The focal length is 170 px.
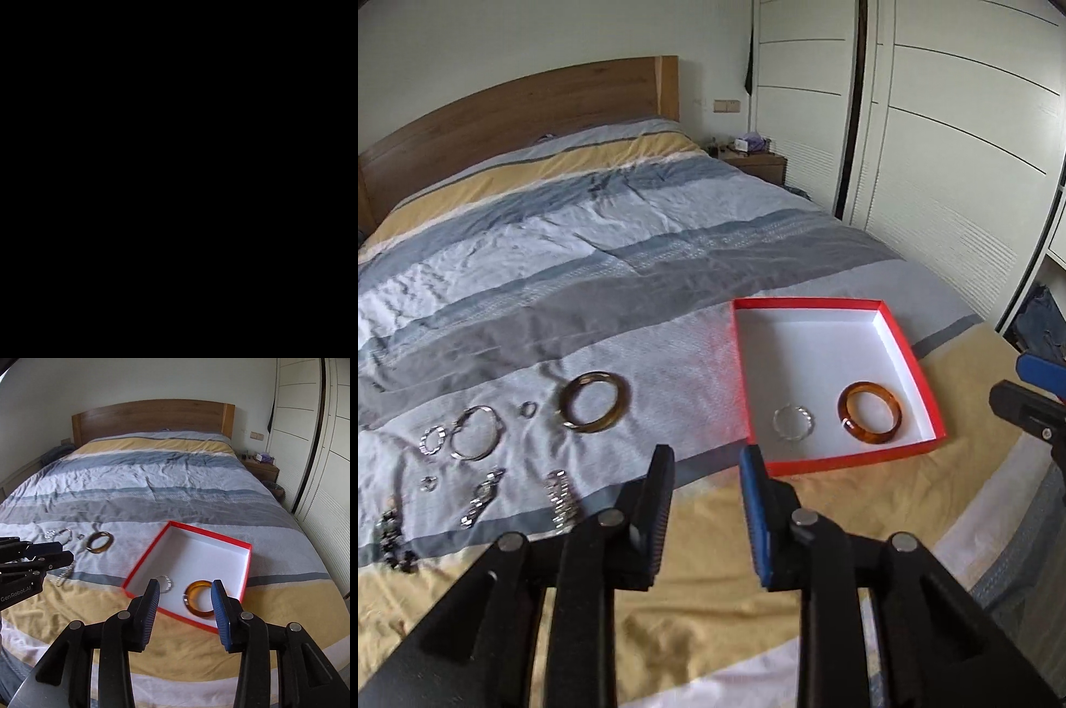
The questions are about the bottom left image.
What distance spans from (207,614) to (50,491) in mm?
947

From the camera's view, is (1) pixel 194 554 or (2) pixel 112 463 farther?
(2) pixel 112 463

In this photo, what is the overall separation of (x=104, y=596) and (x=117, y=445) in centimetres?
137.8

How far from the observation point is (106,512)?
20.51 inches

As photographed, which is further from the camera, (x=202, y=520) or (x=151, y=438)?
(x=151, y=438)

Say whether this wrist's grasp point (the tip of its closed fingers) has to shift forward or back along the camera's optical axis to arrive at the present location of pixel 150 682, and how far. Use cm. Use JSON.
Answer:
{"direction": "forward", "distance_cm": 4.5}

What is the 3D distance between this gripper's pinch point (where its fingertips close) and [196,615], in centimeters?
17.9

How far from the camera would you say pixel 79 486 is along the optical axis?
0.71 m

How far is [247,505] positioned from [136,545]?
1.347ft

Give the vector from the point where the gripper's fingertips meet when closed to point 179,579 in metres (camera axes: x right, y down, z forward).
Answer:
(0.000, 0.051, 0.206)

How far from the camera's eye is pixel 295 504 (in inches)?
47.46

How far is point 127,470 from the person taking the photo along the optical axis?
2.792 feet

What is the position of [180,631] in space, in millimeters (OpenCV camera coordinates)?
(7, 168, 248)

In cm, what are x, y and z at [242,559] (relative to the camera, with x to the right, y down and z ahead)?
(15.6, 6.0, 36.0)

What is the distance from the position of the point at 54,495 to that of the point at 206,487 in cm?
72.9

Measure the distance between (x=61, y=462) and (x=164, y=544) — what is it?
1492 millimetres

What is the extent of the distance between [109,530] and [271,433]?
6.652ft

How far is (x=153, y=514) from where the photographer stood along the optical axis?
1.636 ft

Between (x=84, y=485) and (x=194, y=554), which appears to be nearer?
(x=194, y=554)

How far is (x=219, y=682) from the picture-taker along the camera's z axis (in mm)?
170

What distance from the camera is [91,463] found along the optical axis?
3.363 feet

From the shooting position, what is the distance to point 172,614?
0.827 ft

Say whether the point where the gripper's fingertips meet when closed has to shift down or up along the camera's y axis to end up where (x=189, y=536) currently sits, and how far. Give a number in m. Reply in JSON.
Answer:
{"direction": "up", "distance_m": 0.034}

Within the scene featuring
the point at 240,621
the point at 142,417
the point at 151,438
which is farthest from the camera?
the point at 142,417

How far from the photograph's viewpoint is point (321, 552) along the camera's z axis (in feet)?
2.80

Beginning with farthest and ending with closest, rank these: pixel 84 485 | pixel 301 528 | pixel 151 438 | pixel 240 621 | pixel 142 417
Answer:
pixel 142 417 > pixel 151 438 > pixel 301 528 > pixel 84 485 > pixel 240 621

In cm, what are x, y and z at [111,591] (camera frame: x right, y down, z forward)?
(-13.0, 11.6, 30.4)
